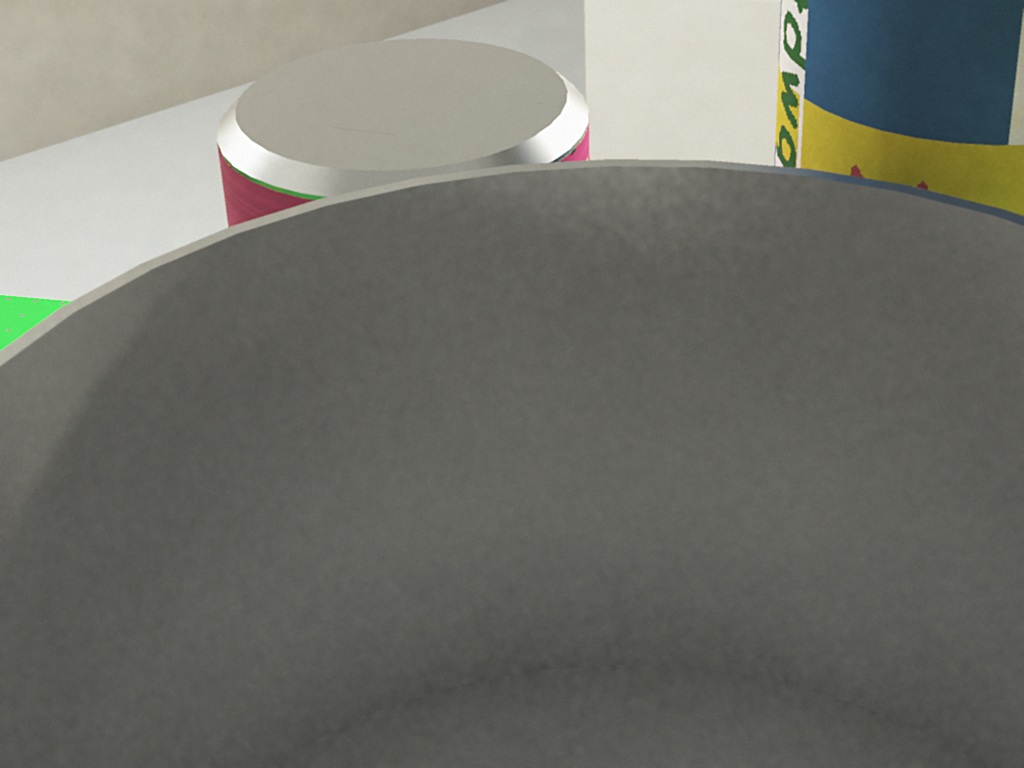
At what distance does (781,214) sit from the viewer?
12.66 inches

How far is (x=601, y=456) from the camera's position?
0.353m

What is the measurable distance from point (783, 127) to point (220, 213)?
94.33 inches

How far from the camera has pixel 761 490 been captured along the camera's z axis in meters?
0.351

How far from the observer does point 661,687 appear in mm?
372

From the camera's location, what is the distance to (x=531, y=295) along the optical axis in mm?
335

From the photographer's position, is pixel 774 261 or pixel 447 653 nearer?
pixel 774 261

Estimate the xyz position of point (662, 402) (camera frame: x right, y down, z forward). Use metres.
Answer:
(0.028, 0.003, 0.346)

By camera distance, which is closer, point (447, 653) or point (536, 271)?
point (536, 271)

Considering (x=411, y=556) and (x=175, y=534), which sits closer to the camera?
(x=175, y=534)

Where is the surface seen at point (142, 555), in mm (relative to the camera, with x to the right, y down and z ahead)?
(-63, 29, 313)

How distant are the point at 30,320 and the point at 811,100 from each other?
266 millimetres

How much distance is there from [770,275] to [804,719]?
0.305ft

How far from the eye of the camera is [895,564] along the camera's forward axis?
345mm

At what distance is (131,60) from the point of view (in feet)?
9.703

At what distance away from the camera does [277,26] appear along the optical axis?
310.9cm

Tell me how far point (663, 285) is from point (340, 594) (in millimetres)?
85

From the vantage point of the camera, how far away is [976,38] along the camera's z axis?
0.312 m

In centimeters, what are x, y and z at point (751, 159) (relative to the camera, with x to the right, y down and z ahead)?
(34.0, -31.8, 261.3)

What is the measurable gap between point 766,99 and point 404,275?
2.295 m

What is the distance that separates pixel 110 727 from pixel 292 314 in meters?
0.077
